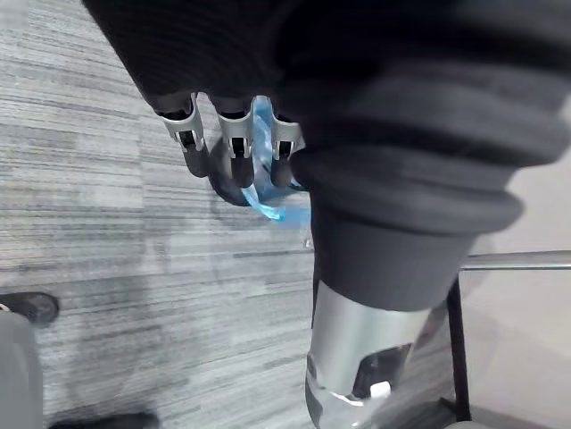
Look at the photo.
Question: Any idea how far the spot at pixel (83, 120) is from the spot at pixel (326, 298), in cm?
Answer: 61.4 cm.

Question: The spot at pixel (238, 252) is how far from the spot at pixel (206, 56), in cm?
Answer: 59.9 cm.

Question: In three-dimensional space, how far apart are the spot at pixel (393, 410) and the spot at pixel (52, 139), in cm?
Answer: 112.0 cm.

